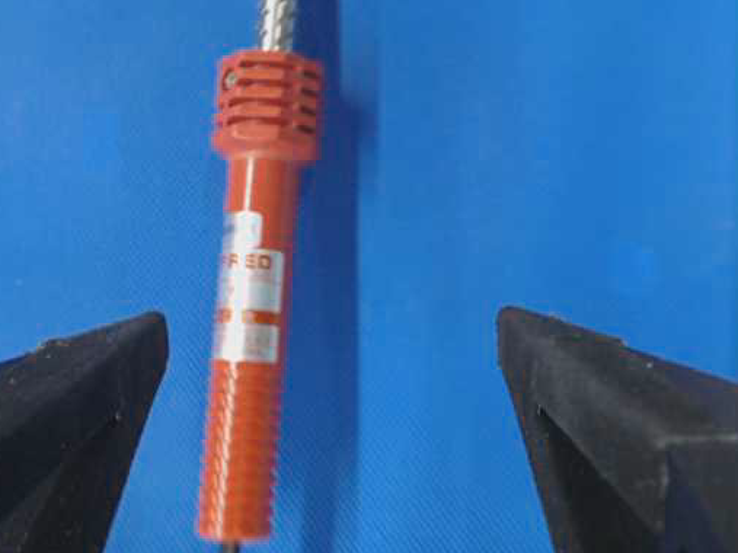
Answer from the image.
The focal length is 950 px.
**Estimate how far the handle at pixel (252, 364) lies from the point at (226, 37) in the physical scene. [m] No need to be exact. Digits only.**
0.09

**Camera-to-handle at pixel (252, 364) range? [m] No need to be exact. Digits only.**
0.19

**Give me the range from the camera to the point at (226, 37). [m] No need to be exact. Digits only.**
0.23

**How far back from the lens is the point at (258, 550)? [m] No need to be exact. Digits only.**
0.22

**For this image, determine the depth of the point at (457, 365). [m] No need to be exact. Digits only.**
0.23

